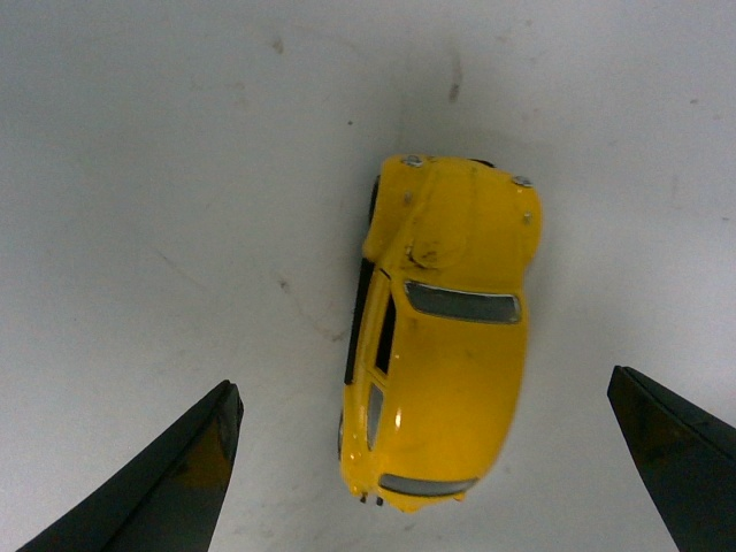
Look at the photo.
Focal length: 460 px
the table at [174, 173] distance from viewpoint ... 0.129 metres
measured distance the table at [174, 173] to the yellow beetle toy at [443, 334] ... 0.087 metres
more remote of the point at [271, 316] and the yellow beetle toy at [443, 334] ... the point at [271, 316]
the point at [606, 271] farther than the point at [403, 250] by ... 0.043 metres
the point at [324, 254] depth ... 0.137 metres
